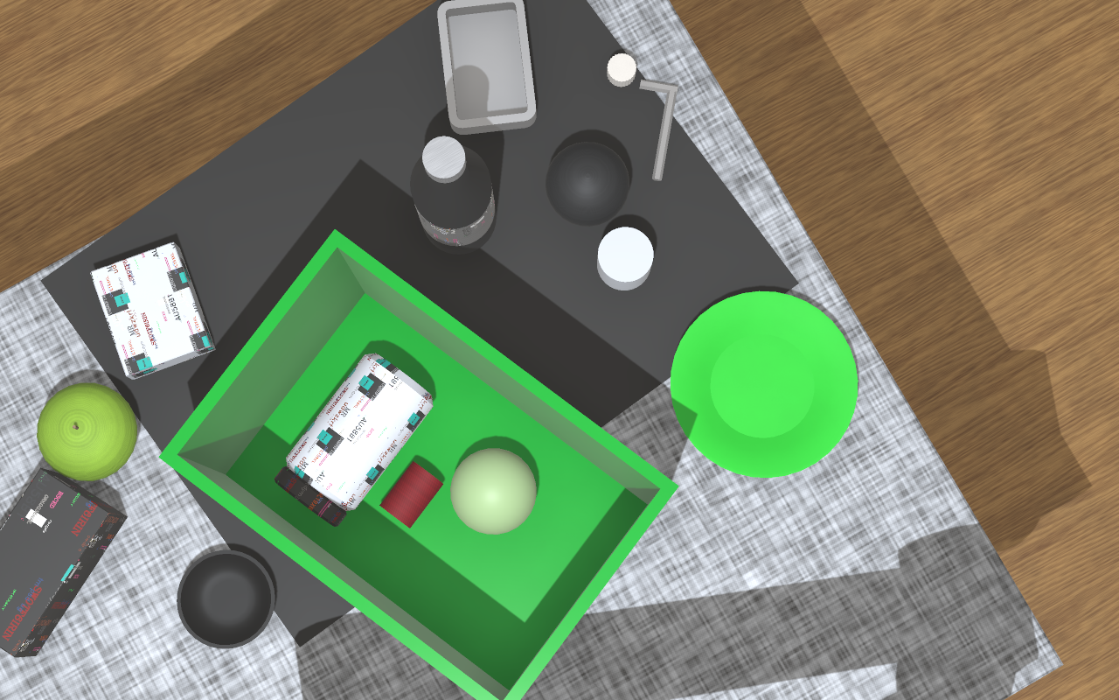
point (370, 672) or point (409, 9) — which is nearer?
point (370, 672)

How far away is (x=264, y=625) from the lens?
5.477ft

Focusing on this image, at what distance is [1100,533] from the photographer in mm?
2541

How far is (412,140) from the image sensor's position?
1738 mm

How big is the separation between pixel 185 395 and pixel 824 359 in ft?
1.671

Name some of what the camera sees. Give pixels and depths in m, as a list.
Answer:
- cylinder (411, 494): 1.670 m
- jar (354, 438): 1.639 m

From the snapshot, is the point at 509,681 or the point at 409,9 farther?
the point at 409,9

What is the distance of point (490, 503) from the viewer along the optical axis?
1635 millimetres

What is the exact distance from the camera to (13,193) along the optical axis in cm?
259.1

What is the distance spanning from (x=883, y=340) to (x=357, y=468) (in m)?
1.079

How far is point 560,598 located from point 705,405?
0.626ft

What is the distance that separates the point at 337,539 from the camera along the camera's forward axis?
1.696 meters

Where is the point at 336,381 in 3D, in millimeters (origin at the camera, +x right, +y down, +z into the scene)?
(-178, 25, 1711)

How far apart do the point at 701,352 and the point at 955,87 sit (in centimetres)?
102.5

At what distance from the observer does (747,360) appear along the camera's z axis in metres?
1.712

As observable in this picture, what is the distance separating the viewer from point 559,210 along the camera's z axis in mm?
1688

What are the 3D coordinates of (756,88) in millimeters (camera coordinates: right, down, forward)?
(239, -316, 2607)
